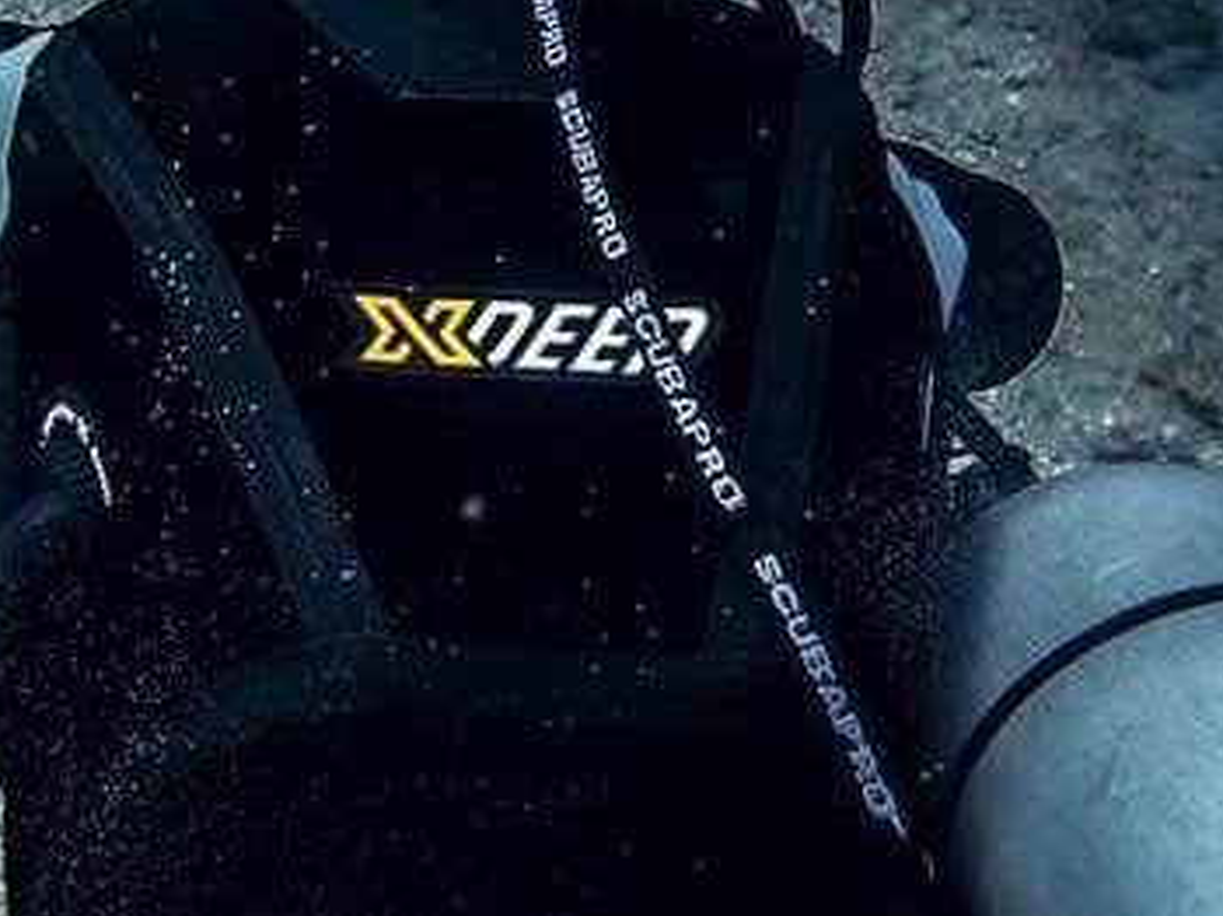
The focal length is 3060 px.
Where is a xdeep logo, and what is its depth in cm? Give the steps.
Pixel: (511, 333)
Opposite edges: (354, 333), (711, 337)
Span in pixels = √((711 − 354)² + (337 − 333)²) = 357 px
Actual span ≈ 15.3 cm
Depth = focal length × actual span ÷ span in pixels = 3060 × 15.3 ÷ 357 = 131.1 cm
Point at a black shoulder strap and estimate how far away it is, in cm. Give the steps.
Pixel: (214, 347)
Opposite edges: (61, 33), (368, 634)
Span in pixels = √((368 − 61)² + (634 − 33)²) = 675 px
Actual span ≈ 28.4 cm
Depth = focal length × actual span ÷ span in pixels = 3060 × 28.4 ÷ 675 = 128.7 cm
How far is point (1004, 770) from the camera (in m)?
1.488
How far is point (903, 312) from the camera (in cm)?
140.1
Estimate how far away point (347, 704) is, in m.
1.239
